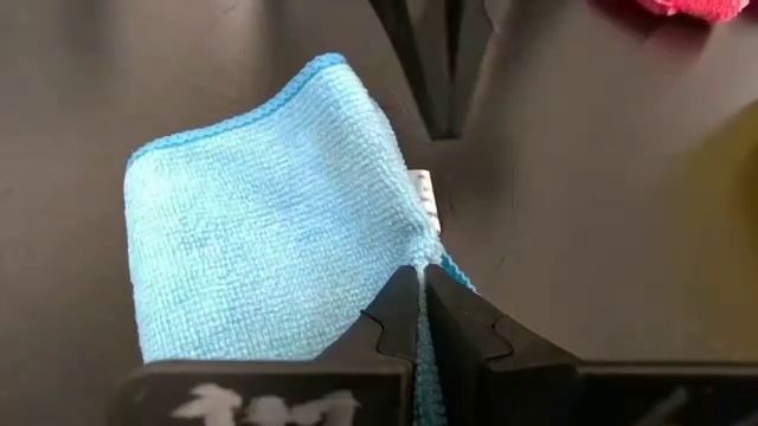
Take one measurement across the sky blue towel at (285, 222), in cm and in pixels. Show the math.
Actual span ≈ 9.5 cm
Endpoints: (134, 298), (404, 163)
Span in the image = √((404 − 134)² + (298 − 163)²) = 302 px
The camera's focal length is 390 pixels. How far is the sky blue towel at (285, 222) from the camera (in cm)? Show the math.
Distance = focal length × actual span / span in the image = 390 × 9.5 / 302 = 12.3 cm
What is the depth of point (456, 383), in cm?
7.2
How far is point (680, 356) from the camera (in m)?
0.14
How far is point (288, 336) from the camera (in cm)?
11.5
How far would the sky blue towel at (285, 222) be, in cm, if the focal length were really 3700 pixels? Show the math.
Distance = focal length × actual span / span in the image = 3700 × 9.5 / 302 = 116.4 cm
